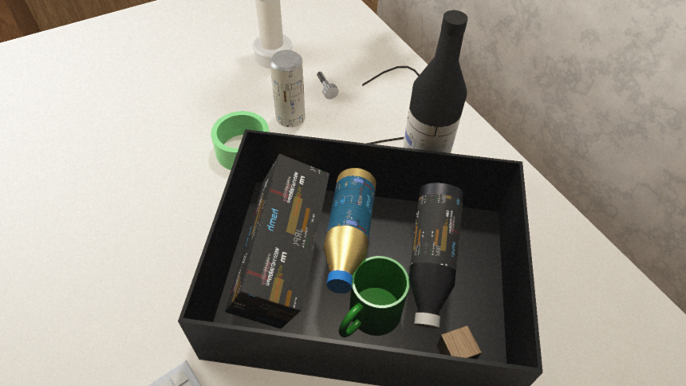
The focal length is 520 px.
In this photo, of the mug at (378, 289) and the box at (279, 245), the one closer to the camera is the box.
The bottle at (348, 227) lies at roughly 649 millimetres from the camera.
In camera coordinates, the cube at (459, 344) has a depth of 656 millimetres.
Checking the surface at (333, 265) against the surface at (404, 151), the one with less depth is the surface at (333, 265).
